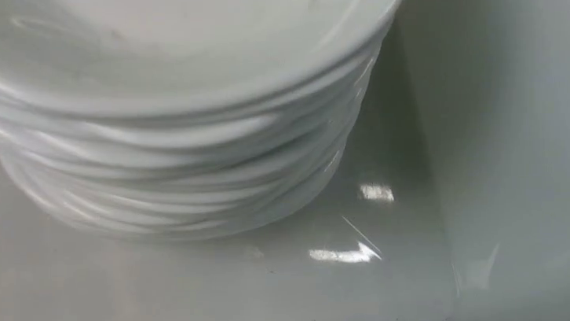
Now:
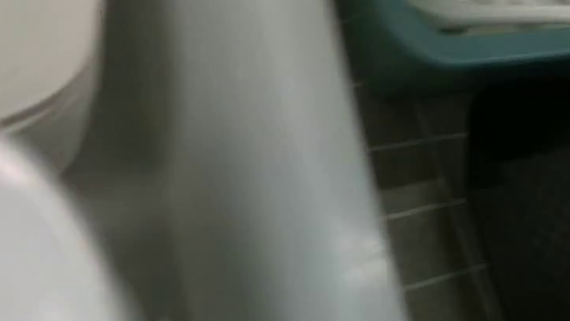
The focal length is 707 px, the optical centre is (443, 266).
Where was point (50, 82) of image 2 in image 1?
out of view
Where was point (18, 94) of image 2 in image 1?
out of view
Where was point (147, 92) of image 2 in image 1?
out of view
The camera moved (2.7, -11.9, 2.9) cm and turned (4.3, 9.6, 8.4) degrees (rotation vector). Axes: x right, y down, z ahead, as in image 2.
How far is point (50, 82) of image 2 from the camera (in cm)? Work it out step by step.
In image 1: out of view, so can't triangulate
Depth ≈ 23.9 cm
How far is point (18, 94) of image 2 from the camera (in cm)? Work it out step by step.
In image 1: out of view, so can't triangulate
Depth ≈ 23.4 cm
